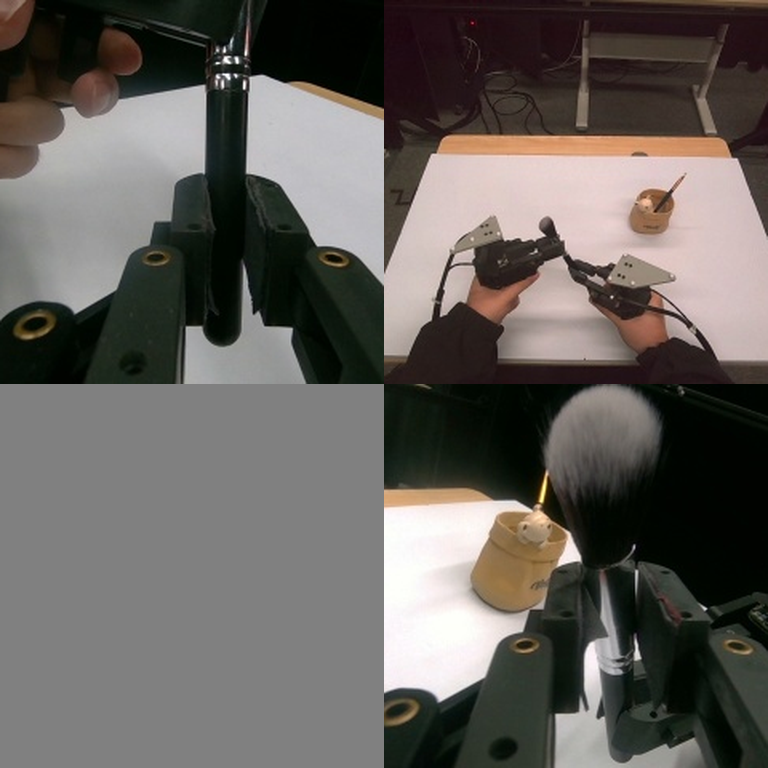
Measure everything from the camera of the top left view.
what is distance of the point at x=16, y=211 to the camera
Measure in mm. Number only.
261
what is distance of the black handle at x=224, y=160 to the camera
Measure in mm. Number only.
85
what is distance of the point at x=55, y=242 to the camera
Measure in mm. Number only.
235
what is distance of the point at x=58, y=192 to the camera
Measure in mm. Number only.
284
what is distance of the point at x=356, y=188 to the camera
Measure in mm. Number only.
298
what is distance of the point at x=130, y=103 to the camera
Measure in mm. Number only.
459
